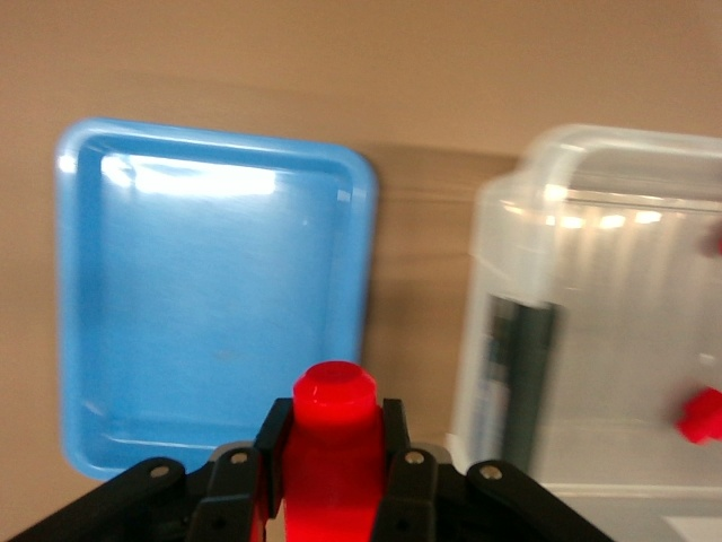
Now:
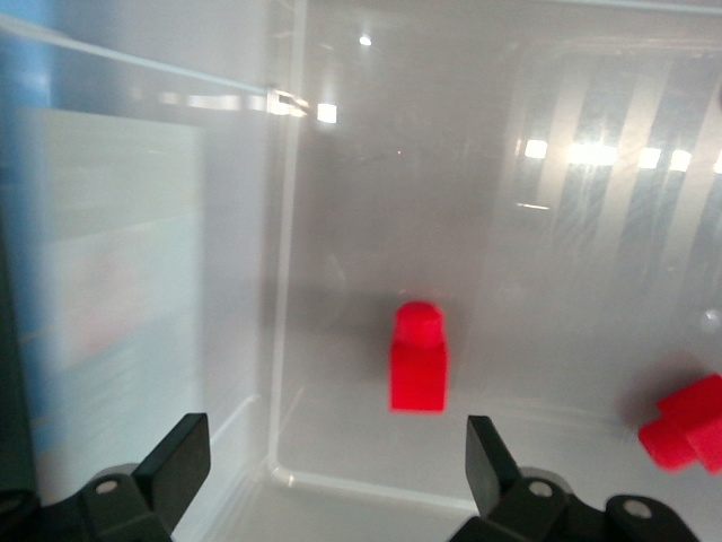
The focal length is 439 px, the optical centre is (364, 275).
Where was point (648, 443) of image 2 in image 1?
[679, 429]
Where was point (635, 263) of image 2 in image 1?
[663, 333]
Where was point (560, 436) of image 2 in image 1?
[630, 433]
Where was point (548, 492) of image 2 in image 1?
on the gripper
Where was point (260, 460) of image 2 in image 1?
hidden
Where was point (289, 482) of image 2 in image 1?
hidden
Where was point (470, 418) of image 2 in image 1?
on the gripper
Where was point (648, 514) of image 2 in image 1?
on the gripper
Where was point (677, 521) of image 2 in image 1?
on the gripper
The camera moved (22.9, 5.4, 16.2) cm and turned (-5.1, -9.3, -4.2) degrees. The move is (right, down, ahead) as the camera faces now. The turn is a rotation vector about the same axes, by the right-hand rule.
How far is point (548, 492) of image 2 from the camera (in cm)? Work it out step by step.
Match in image 1: it moves with the camera, so can't triangulate
Depth ≈ 10.2 cm
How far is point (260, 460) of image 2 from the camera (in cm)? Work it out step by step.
Match in image 1: hidden, so can't triangulate
Depth ≈ 30.5 cm
